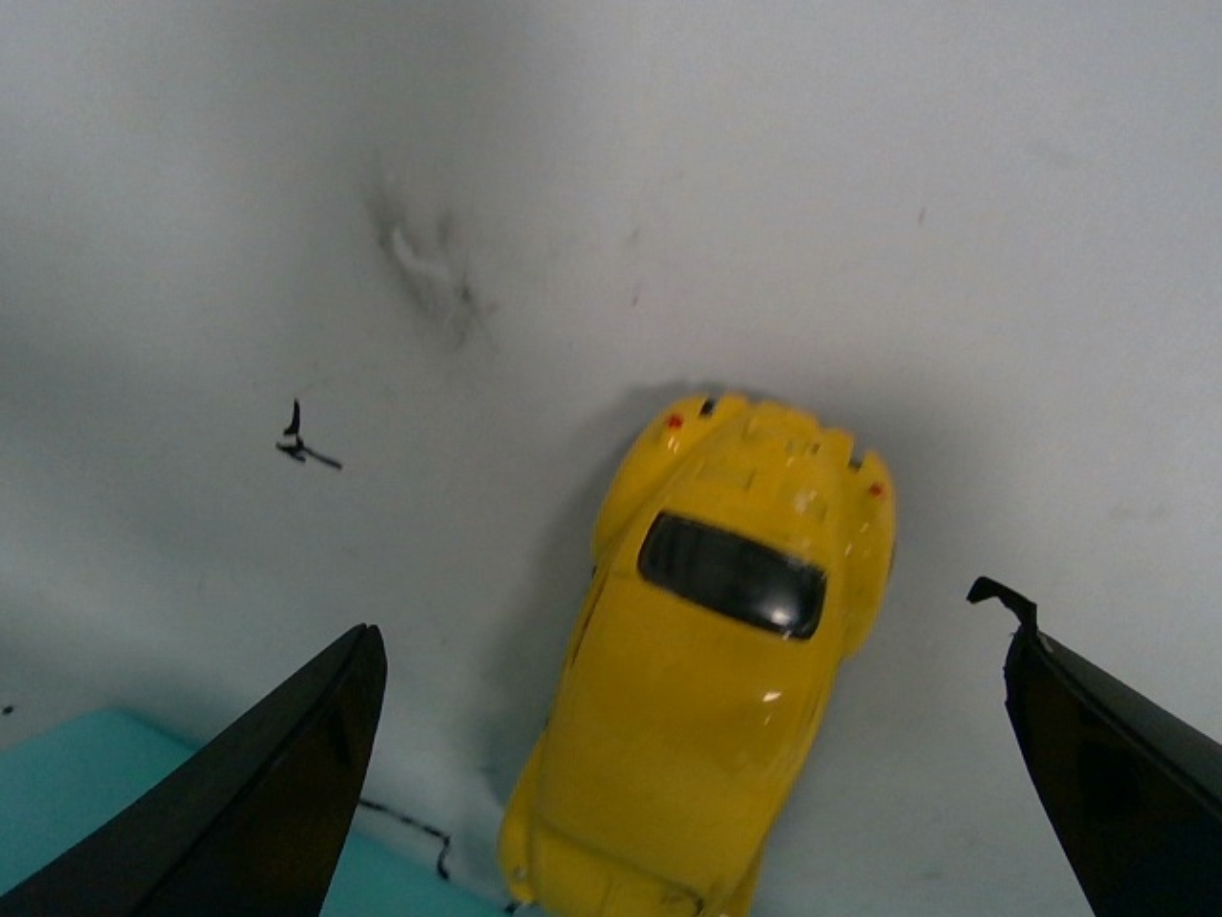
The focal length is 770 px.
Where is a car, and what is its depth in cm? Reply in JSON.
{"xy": [745, 530], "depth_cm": 10.6}
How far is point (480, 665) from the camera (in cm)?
15.4
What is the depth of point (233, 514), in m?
0.160
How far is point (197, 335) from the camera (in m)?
0.153
